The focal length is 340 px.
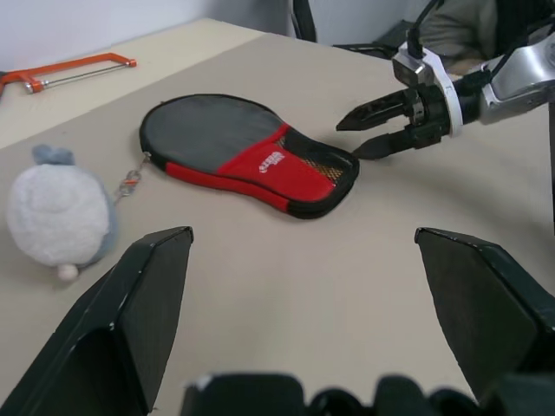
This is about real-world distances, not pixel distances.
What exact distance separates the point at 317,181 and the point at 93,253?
0.212m

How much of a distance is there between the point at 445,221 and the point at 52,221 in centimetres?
34.1

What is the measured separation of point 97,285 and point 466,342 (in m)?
0.080

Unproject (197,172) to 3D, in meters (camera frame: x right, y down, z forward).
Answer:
(-0.082, -0.038, 0.351)

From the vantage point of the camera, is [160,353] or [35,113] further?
[35,113]

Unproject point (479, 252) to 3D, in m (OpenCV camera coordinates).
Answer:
(0.044, 0.009, 0.074)

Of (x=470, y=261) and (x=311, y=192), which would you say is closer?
(x=470, y=261)

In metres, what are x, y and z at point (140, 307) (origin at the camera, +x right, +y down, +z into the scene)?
(-0.026, 0.019, 0.065)

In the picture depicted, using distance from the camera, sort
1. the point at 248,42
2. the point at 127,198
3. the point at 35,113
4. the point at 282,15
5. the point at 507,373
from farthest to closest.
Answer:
1. the point at 282,15
2. the point at 248,42
3. the point at 35,113
4. the point at 127,198
5. the point at 507,373

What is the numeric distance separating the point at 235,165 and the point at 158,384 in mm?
302

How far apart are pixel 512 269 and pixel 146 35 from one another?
0.809m

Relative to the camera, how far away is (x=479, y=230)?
33.4 cm

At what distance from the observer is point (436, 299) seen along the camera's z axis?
9.1cm

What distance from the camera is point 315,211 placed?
1.087 feet

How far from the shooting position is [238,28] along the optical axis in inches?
31.23

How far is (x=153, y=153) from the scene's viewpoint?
14.64 inches

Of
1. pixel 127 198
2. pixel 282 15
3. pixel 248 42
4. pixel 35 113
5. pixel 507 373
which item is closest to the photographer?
pixel 507 373

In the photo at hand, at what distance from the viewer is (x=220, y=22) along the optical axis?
0.814 m

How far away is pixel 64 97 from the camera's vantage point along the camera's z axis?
494 mm

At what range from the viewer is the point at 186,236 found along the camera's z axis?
10.1cm

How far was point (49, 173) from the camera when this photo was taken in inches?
9.31

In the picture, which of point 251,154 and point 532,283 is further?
point 251,154

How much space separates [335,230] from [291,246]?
0.157 feet
